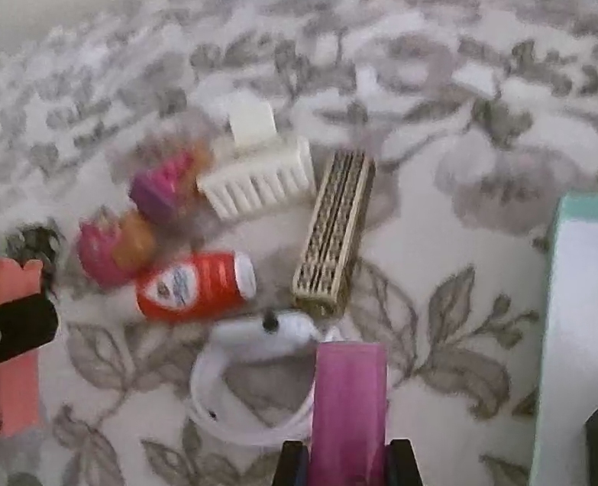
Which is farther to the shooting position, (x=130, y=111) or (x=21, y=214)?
(x=130, y=111)

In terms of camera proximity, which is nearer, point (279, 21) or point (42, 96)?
point (279, 21)

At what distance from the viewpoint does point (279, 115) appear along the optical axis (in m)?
0.276

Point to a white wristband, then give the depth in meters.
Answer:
[247,389], 0.183 meters

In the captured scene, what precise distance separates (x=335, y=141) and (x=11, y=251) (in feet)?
0.653

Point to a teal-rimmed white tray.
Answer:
[552,328]

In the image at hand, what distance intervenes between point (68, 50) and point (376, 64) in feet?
1.334

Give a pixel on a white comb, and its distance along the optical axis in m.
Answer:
(259,183), 0.219 m

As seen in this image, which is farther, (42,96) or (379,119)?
(42,96)

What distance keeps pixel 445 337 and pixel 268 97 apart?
191 millimetres

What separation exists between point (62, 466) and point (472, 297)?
203 mm

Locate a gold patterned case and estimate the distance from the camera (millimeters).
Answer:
[334, 236], 197 millimeters

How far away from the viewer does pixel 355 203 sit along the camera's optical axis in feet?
0.672

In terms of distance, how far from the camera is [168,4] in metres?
0.463

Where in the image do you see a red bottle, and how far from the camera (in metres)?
(194, 286), 0.198 metres

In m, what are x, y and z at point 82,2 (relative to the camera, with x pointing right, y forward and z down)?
(-0.322, 0.582, -0.369)

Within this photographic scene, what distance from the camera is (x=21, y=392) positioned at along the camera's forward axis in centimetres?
15.2

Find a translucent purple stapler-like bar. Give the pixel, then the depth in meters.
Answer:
(348, 404), 0.115 meters

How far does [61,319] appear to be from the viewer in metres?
0.238

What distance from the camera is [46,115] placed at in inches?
15.66

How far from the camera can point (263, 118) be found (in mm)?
238

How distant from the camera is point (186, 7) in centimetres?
43.9

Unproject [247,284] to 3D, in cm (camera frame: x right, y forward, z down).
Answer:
(-2.2, 20.1, 1.8)
